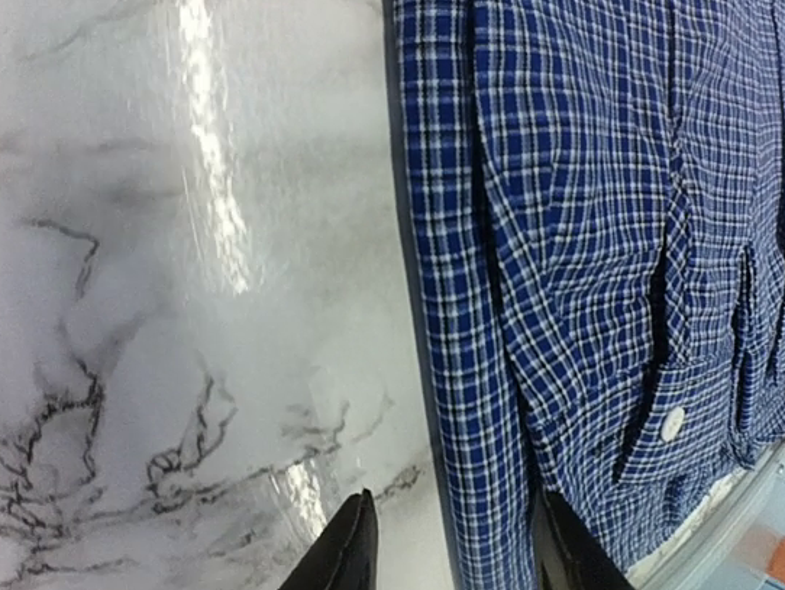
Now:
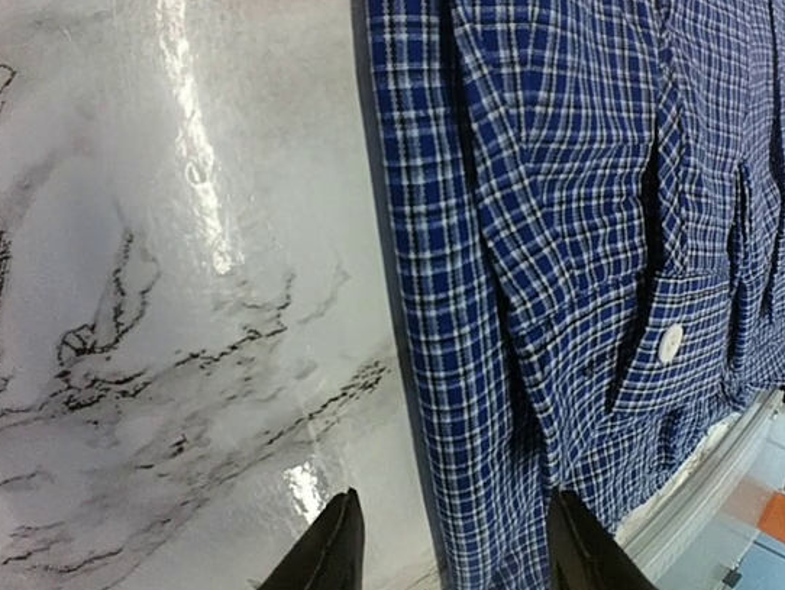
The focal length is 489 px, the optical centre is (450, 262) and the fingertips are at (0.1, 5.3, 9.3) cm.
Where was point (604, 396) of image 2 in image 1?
[611, 470]
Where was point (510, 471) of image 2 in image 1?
[525, 537]
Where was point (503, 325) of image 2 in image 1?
[522, 421]
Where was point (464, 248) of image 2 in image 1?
[490, 364]
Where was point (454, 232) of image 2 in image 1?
[482, 352]
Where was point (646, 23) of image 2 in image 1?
[659, 135]
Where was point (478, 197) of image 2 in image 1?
[503, 320]
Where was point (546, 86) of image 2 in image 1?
[565, 218]
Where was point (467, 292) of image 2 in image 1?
[492, 399]
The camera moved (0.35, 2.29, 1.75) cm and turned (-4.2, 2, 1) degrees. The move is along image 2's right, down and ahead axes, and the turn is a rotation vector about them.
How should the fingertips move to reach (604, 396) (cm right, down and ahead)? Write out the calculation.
Match in image 1: (611, 470)
Lens distortion: too large to triangulate
Depth ≈ 14.2 cm
Right of the camera ≈ 4.7 cm
Down from the camera ≈ 4.1 cm
Offset = (right, down, depth) - fingertips = (4.7, 4.1, 14.2) - (0.1, 5.3, 9.3) = (4.6, -1.2, 4.9) cm
Would the fingertips close on that exact spot? no
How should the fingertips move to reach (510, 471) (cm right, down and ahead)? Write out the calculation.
Match in image 1: (525, 537)
Lens distortion: too large to triangulate
Depth ≈ 13.6 cm
Right of the camera ≈ 1.8 cm
Down from the camera ≈ 6.2 cm
Offset = (right, down, depth) - fingertips = (1.8, 6.2, 13.6) - (0.1, 5.3, 9.3) = (1.7, 0.9, 4.3) cm
Would the fingertips close on that exact spot? no
